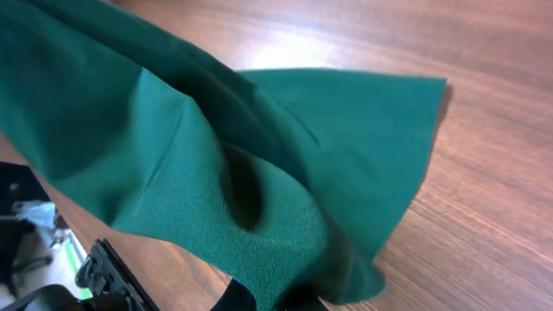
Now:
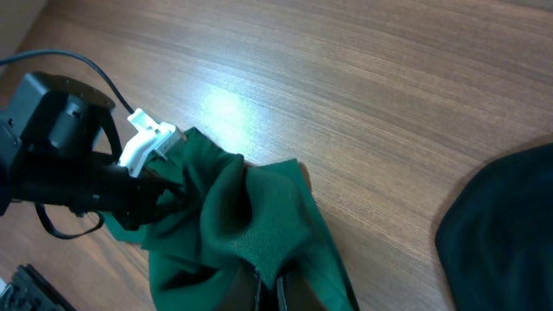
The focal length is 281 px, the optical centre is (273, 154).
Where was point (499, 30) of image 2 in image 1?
out of view
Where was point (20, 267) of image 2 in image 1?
[97, 241]
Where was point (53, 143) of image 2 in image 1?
moved
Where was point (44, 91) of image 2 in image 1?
moved
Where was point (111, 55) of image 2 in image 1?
[178, 26]
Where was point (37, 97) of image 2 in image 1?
moved
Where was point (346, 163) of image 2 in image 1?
[471, 147]
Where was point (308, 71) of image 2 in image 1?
[414, 25]
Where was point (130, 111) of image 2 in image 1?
hidden
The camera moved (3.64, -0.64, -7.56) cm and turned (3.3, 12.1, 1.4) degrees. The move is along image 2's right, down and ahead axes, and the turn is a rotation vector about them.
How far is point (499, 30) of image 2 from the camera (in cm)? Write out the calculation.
Match in image 1: out of view, so can't triangulate
Estimated depth ≈ 39.0 cm
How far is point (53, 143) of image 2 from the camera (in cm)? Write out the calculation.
Match in image 1: it moved, so can't triangulate
Estimated depth ≈ 24.4 cm
